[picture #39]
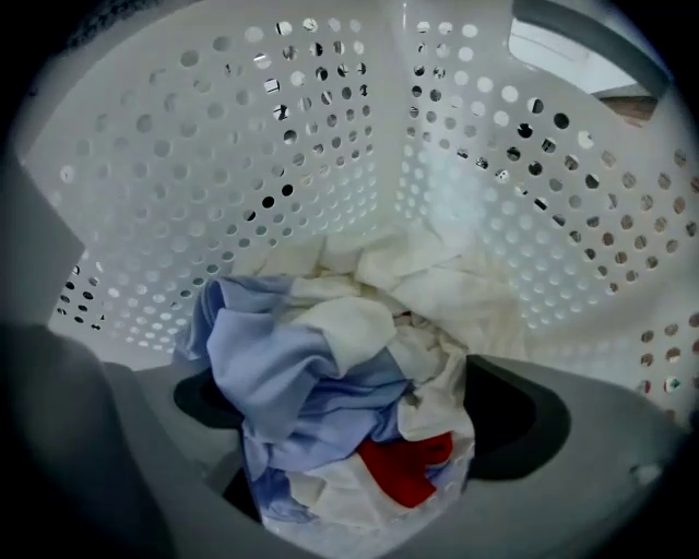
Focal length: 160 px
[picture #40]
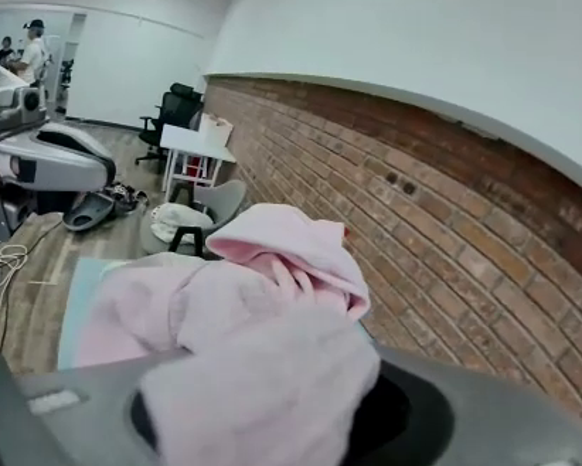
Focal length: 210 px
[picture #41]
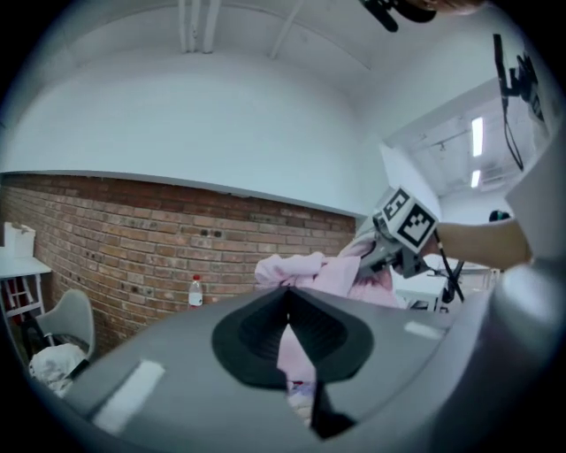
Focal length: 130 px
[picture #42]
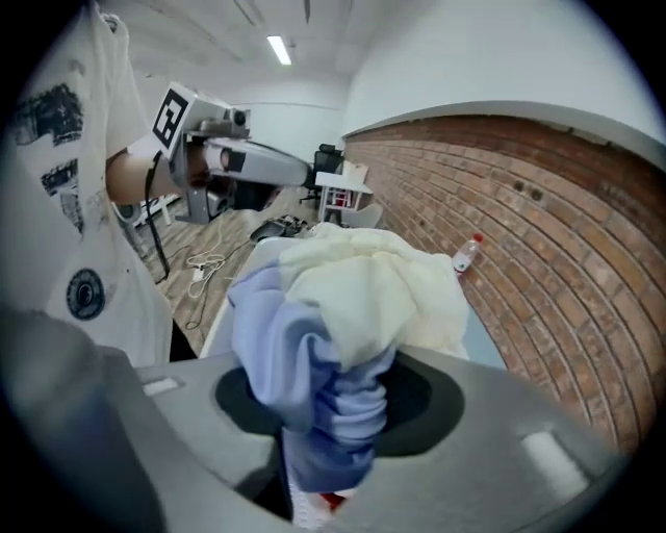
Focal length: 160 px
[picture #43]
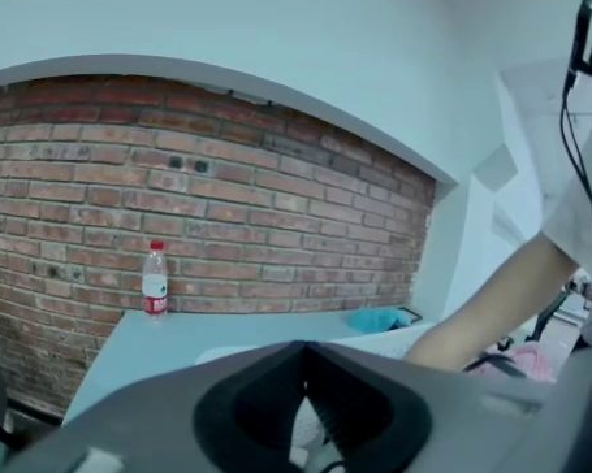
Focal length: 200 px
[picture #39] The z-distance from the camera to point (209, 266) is 11.3 cm.
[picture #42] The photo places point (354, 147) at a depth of 248.7 cm.
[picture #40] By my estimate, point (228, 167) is 184.7 cm from the camera.
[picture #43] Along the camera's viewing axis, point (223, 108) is 50.6 cm out.
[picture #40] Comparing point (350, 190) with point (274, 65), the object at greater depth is point (274, 65).
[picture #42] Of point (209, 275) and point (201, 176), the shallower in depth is point (201, 176).
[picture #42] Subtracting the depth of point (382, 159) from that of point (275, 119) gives 168.6 cm.
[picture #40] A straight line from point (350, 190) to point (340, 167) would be 11.0 cm long.
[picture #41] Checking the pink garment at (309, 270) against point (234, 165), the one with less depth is the pink garment at (309, 270).
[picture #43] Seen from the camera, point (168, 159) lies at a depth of 47.5 cm.
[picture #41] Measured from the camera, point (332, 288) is 19.3 cm away.
